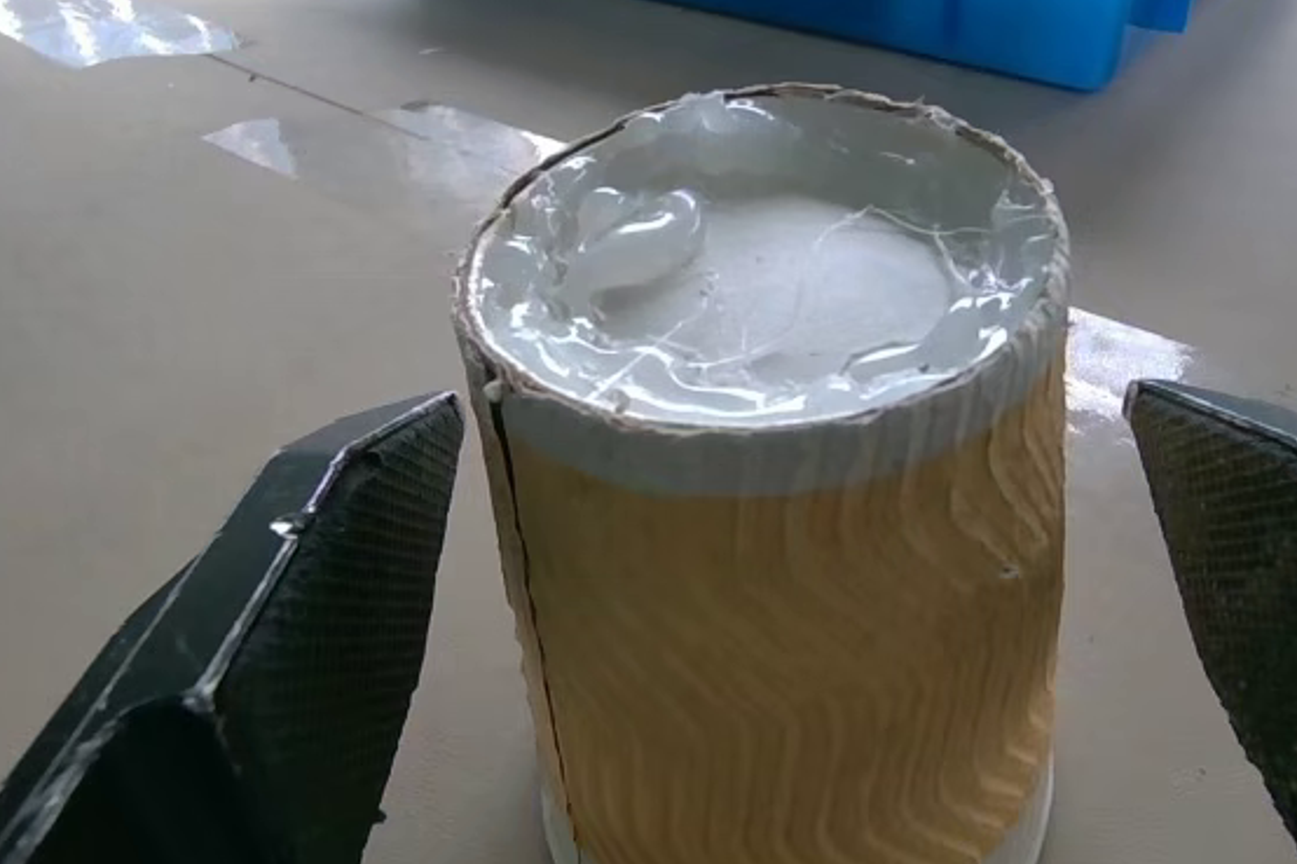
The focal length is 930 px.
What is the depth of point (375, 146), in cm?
28.6
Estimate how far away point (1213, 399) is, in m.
0.089
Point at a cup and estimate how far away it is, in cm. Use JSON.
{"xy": [778, 525], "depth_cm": 7.1}
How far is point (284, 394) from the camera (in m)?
0.194
